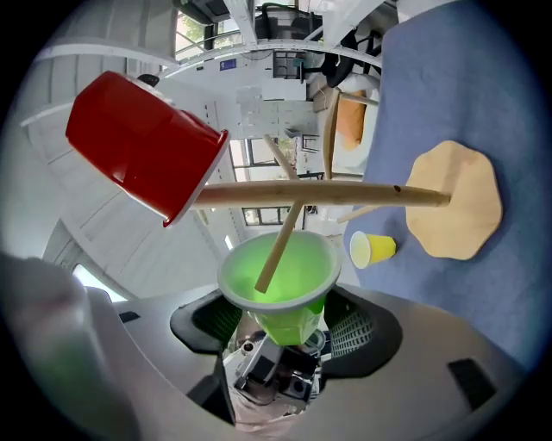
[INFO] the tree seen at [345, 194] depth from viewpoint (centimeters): 9.5
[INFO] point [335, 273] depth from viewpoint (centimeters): 6.5
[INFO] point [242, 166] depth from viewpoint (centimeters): 403.0
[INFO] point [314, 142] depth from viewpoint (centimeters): 299.1
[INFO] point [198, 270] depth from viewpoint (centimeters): 263.1
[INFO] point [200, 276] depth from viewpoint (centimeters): 265.7
